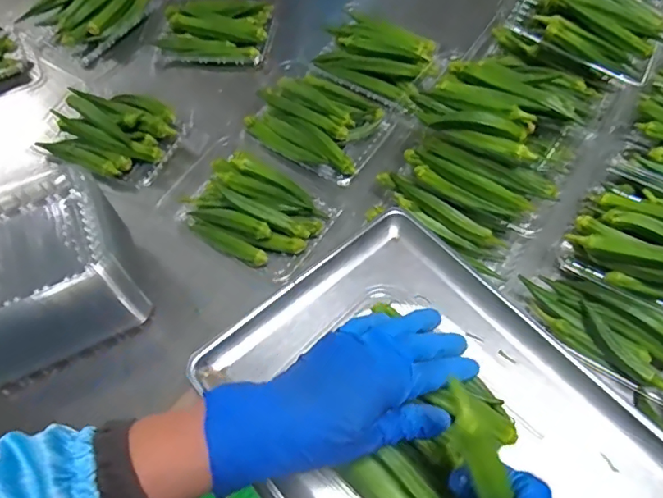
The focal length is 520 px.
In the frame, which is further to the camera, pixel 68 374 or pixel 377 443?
pixel 68 374

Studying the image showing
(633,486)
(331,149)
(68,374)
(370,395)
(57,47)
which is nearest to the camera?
(370,395)

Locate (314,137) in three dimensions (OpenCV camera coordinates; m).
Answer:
(-0.021, -0.140, 0.658)

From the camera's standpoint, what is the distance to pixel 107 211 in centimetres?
57.0

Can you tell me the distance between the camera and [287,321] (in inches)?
17.66

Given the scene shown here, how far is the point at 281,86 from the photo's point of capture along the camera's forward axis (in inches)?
28.03

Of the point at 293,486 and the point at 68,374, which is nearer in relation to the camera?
the point at 293,486

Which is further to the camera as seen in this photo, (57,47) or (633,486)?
(57,47)

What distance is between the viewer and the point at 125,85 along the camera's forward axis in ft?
2.613

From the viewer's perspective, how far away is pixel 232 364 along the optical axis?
17.03 inches

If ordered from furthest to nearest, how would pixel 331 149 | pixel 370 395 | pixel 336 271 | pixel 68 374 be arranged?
pixel 331 149 > pixel 68 374 > pixel 336 271 > pixel 370 395

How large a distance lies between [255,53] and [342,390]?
0.589m

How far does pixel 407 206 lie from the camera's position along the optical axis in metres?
0.597

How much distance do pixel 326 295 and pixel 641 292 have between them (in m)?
0.309

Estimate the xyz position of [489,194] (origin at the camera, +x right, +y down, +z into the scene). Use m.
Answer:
(0.171, -0.058, 0.563)

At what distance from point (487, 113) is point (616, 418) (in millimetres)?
321

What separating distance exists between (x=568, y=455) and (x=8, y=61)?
890 mm

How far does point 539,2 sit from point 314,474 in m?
0.607

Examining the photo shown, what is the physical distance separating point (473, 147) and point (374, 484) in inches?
14.72

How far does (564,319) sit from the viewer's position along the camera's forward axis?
53.3 centimetres

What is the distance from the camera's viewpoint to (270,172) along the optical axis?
63.3 cm

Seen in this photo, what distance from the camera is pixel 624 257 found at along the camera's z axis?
1.639 ft

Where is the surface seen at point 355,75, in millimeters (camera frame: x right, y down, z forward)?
(34, -243, 738)
